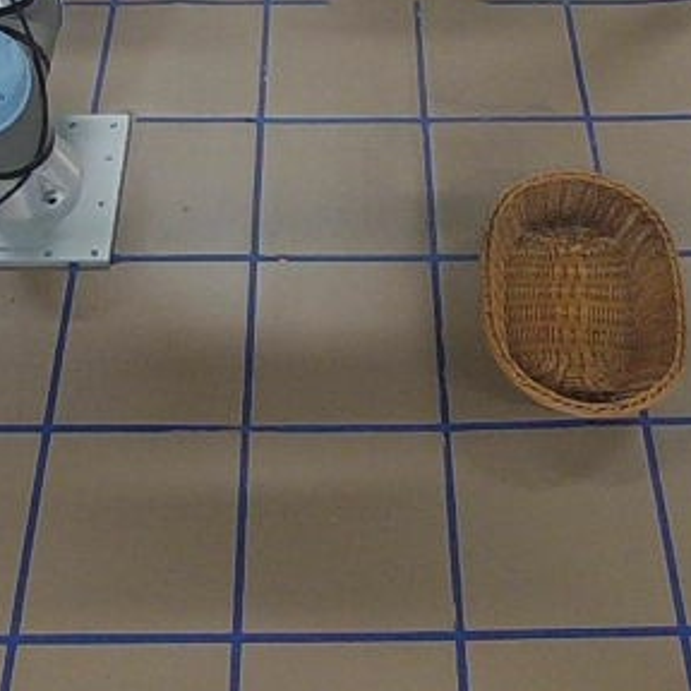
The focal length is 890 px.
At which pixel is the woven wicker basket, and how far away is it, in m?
(598, 253), 1.162 m
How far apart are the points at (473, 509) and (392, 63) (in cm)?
69.7
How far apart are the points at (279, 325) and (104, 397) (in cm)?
23.4
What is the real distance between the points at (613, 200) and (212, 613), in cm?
70.9
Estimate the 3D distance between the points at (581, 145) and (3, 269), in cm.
82.1
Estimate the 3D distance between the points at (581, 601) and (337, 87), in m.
0.794
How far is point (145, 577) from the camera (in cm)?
97.9
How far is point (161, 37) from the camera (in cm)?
138.4
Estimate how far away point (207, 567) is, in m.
0.983
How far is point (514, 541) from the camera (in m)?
0.996
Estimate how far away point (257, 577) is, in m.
0.979
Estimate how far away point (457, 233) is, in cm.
120.0
